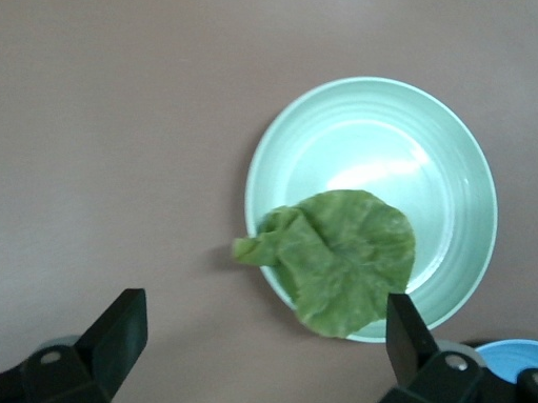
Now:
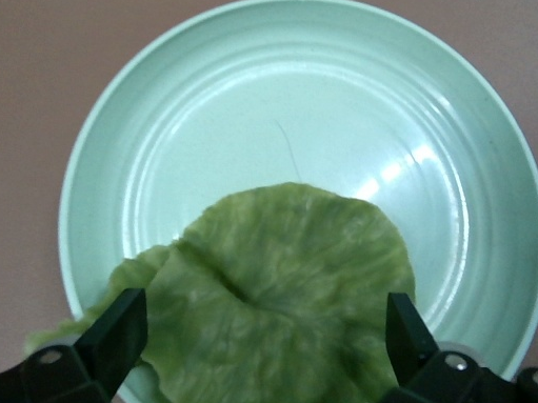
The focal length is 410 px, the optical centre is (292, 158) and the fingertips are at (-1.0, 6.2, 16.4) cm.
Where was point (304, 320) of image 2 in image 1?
[355, 265]
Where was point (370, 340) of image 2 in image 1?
[384, 283]
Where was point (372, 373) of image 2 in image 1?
[383, 298]
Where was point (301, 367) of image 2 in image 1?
[351, 287]
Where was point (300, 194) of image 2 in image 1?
[366, 197]
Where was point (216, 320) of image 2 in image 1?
[317, 254]
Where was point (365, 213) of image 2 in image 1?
[399, 217]
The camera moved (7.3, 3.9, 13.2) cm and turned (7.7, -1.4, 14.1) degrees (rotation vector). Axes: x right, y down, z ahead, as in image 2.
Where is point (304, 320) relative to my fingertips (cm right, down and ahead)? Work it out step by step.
In image 1: (355, 265)
Lens distortion: small
With the camera's turn undone = (355, 265) rotated by (-7.7, 1.4, -14.1) degrees = (400, 305)
Shift in x = 400 - 304 = 96 px
Pixels from centre = 400 - 292 = 108 px
Depth = (focal length × move right - pixels from centre × move ahead) / shift = (410 × 7.3 - 108 × 13.2) / 96 = (2993 - 1425.6) / 96 = 1567.4 / 96 = 16.3 cm
Right of the camera = (x - centre x) × depth / focal length = (304 - 292) × 16.3 / 410 = 0.5 cm
Down from the camera = (y - centre y) × depth / focal length = (320 - 158) × 16.3 / 410 = 6.4 cm
From the fingertips = (right, down, depth) - fingertips = (0.5, 6.4, 16.3) - (-1.0, 6.2, 16.4) = (1.5, 0.2, -0.1) cm
Between the fingers? yes
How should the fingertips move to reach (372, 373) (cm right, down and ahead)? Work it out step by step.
In image 1: (383, 298)
Lens distortion: small
With the camera's turn undone = (383, 298) rotated by (-7.7, 1.4, -14.1) degrees = (439, 333)
Shift in x = 439 - 372 = 67 px
Pixels from centre = 439 - 292 = 147 px
Depth = (focal length × move right - pixels from centre × move ahead) / shift = (410 × 7.3 - 147 × 13.2) / 67 = (2993 - 1940.4) / 67 = 1052.6 / 67 = 15.7 cm
Right of the camera = (x - centre x) × depth / focal length = (372 - 292) × 15.7 / 410 = 3.1 cm
Down from the camera = (y - centre y) × depth / focal length = (373 - 158) × 15.7 / 410 = 8.2 cm
From the fingertips = (right, down, depth) - fingertips = (3.1, 8.2, 15.7) - (-1.0, 6.2, 16.4) = (4.1, 2.0, -0.7) cm
Between the fingers? no
